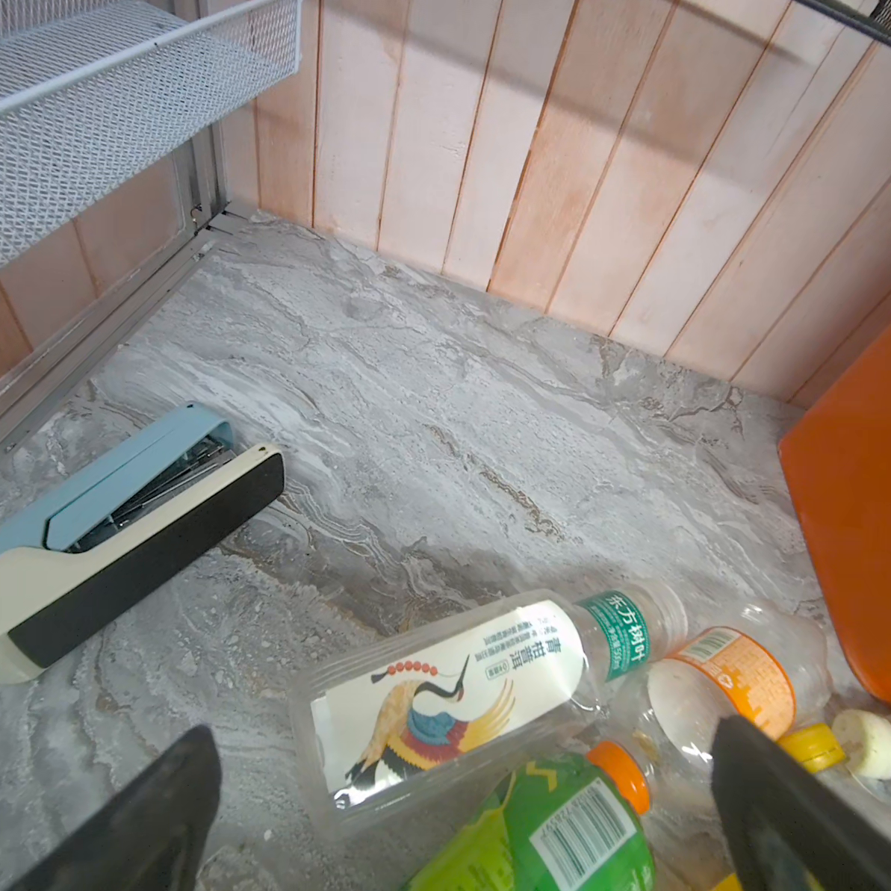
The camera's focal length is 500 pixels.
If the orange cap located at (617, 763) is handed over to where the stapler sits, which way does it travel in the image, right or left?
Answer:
left
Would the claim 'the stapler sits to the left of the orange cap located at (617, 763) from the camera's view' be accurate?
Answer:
yes
